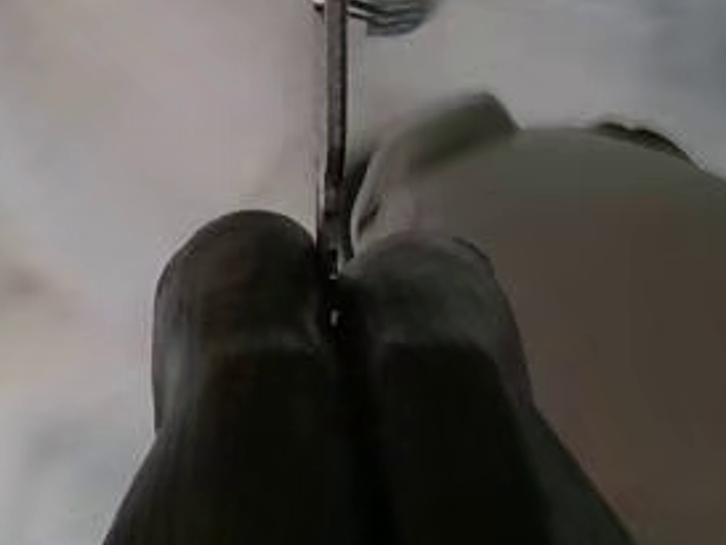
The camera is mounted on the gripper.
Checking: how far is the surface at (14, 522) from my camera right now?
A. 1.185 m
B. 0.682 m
B

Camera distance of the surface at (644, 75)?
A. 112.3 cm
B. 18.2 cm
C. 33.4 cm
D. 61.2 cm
D

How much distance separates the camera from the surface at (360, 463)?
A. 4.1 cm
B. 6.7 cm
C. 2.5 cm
B

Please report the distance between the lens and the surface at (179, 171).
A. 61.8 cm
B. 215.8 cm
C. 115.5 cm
A

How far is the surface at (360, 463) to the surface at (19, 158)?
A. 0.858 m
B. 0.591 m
B

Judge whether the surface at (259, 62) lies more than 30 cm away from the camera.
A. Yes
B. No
A

